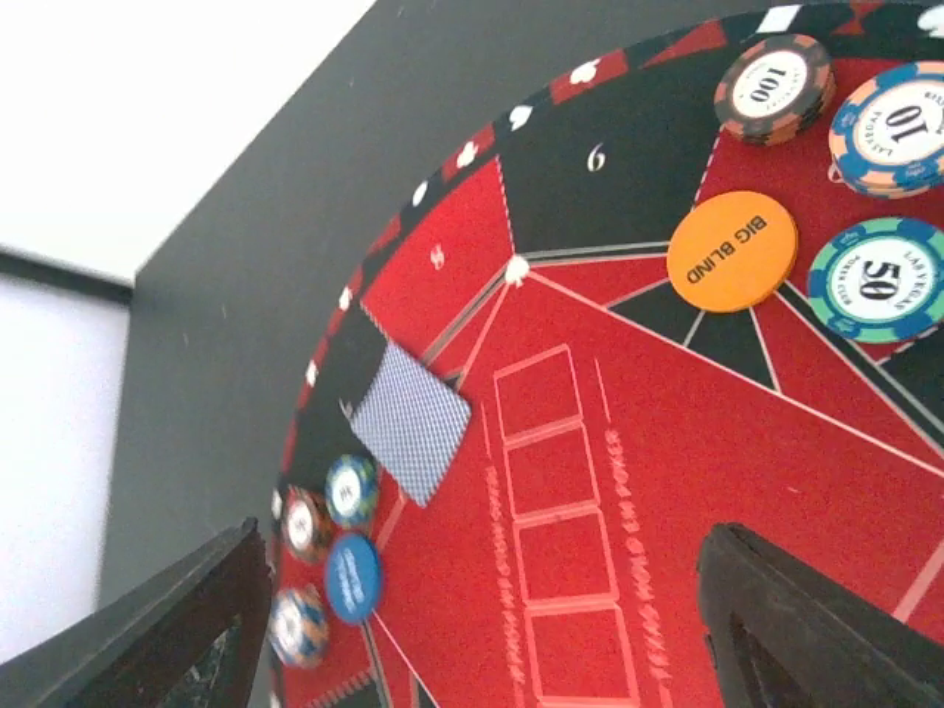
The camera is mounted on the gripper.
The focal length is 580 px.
- To slide the orange disc away from the playing card seen at (410,419), which way should I push it, right or left, from the camera's view?
- Right
- If the orange disc started tipping sideways toward the playing card seen at (410,419), which side of the orange disc, left or right as the camera sees it, would need a brace?
- Left
- With y measured upward from the image's bottom edge, which of the orange disc or the playing card seen at (410,419) comes first when sorting by y ascending?
- The playing card
